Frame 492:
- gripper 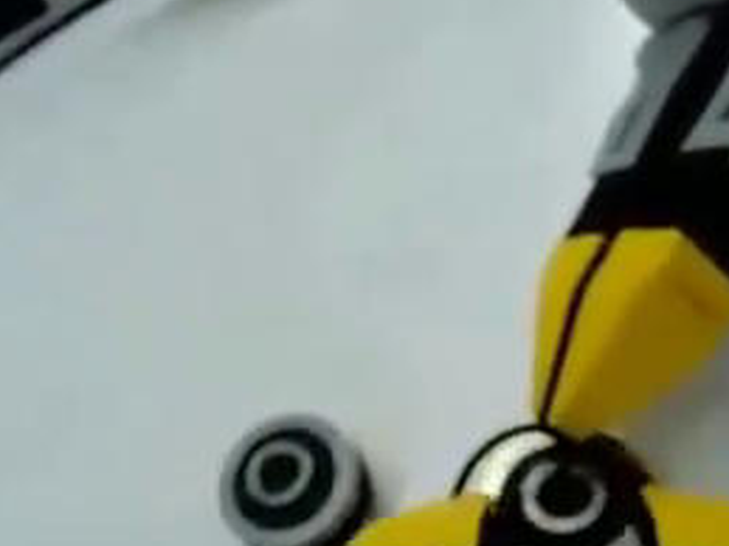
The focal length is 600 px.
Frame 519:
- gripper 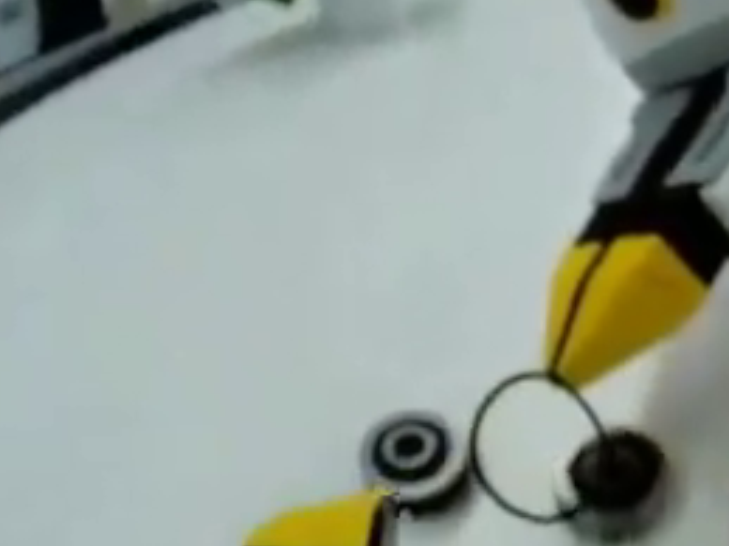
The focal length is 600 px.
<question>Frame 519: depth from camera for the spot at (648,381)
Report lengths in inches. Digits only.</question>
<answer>9.1</answer>
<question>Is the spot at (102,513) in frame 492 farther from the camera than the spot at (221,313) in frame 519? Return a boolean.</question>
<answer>false</answer>
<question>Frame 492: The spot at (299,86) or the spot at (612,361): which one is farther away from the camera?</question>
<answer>spot at (299,86)</answer>
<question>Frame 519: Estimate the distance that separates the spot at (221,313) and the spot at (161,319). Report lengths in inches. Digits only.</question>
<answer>1.7</answer>
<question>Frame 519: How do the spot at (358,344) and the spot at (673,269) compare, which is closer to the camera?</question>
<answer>spot at (673,269)</answer>
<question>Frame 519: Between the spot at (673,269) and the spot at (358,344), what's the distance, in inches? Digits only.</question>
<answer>7.0</answer>
